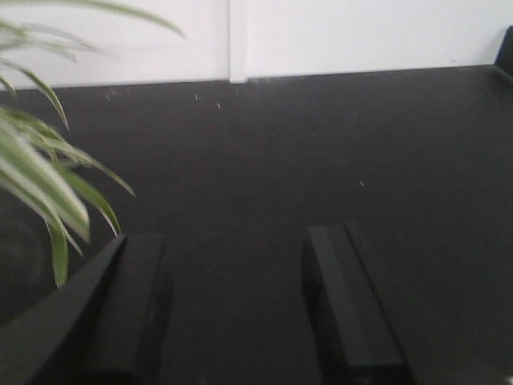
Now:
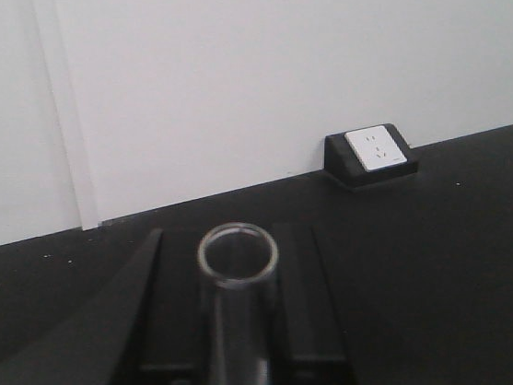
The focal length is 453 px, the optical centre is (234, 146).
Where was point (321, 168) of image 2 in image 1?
[493, 62]
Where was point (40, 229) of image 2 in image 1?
[192, 73]
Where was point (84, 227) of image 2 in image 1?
[231, 80]
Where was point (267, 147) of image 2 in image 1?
[437, 28]
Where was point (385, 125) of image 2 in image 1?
out of view
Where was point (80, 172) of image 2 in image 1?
[238, 22]
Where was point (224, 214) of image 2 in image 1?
[375, 91]
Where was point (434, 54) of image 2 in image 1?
out of view
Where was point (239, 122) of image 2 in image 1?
out of view
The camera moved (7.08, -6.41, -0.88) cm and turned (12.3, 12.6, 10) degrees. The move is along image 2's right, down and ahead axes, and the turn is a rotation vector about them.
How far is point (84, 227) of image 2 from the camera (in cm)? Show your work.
Match in image 1: (231, 80)
Lens distortion: small
With the camera's turn undone = (231, 80) rotated by (-12.3, -12.6, -10) degrees = (127, 188)
Disparity in x = 127 − 84 = 43 px
Pixels from centre = 127 − 234 = -107 px
Depth = (focal length × move right − pixels from centre × move ahead) / disparity = (453 × 7.08 − (-107) × (-0.88)) / 43 = (3207.24 − 94.16) / 43 = 3113.08 / 43 = 72.4 cm
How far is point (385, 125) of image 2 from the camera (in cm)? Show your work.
Match in image 1: out of view, so can't triangulate
Depth by eye ≈ 87.0 cm
